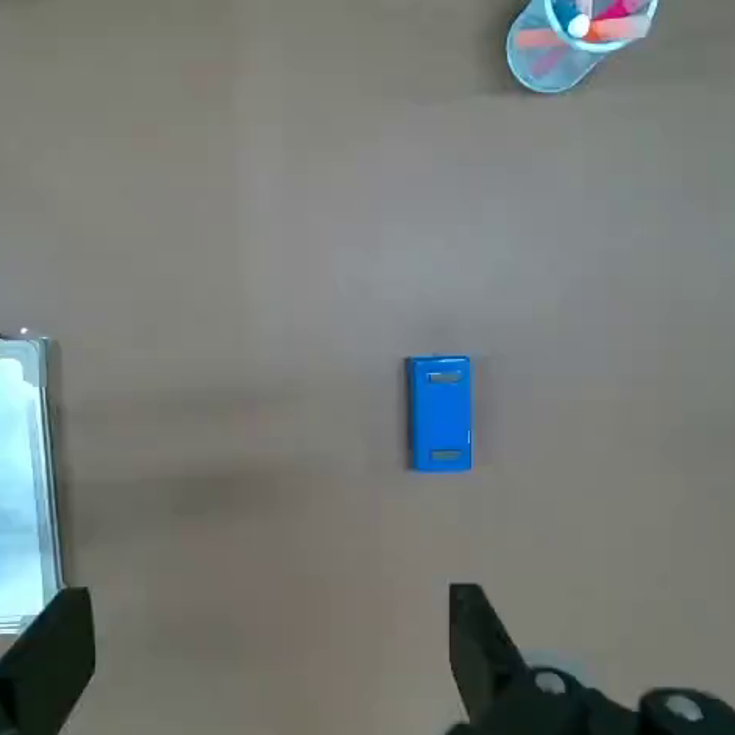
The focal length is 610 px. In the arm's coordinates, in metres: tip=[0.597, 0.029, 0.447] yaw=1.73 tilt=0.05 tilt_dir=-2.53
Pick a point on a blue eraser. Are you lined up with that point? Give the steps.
Blue eraser: at (440, 381)
Where the gripper would land: (312, 401)
Gap right in the picture ≈ 0.119 m
Gap up in the picture ≈ 0.020 m
Picture right, in the arm's axes = (cos(yaw), sin(yaw)) = (cos(1.73), sin(1.73)) = (-0.159, 0.987)
Picture up, in the arm's axes = (-sin(yaw), cos(yaw)) = (-0.987, -0.159)
Move = gap right * picture right + gap up * picture up = 0.119 * (-0.159, 0.987) + 0.020 * (-0.987, -0.159) = (-0.039, 0.114) m
Goal = tip + move = (0.597, 0.029) + (-0.039, 0.114) = (0.558, 0.143) m
Distance to move = sqrt((-0.039)^2 + 0.114^2) = 0.120 m
Lined up (within 0.02 m)? 0.120 >= 0.02, so no
